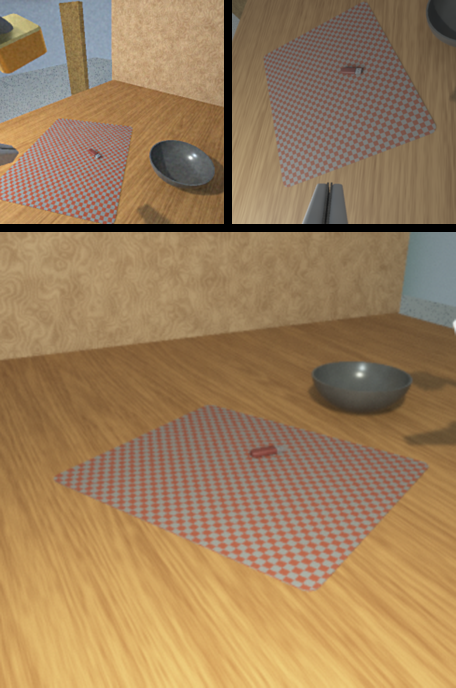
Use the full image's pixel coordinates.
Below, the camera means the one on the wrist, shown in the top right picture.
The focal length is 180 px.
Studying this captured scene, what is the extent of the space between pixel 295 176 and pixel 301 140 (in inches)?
2.83

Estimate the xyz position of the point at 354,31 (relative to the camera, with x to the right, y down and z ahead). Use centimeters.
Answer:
(2.4, -18.8, 40.8)

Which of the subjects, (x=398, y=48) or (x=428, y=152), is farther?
(x=398, y=48)

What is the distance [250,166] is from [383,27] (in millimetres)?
424

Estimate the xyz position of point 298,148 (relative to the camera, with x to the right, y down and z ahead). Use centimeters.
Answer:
(-9.3, 7.5, 36.1)

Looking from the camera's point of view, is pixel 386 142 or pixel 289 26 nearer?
pixel 386 142

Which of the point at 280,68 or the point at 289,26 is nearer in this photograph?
the point at 280,68

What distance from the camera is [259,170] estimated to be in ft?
1.235

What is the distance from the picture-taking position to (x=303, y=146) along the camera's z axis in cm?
35.9

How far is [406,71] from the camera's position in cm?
33.9

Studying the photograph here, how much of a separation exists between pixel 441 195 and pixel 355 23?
38.5 cm

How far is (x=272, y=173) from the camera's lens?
0.364m

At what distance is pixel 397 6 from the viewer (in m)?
0.392

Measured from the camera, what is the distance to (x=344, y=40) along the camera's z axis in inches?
16.04

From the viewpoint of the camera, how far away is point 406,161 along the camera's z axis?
0.291 m

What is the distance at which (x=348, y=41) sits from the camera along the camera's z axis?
0.404 meters

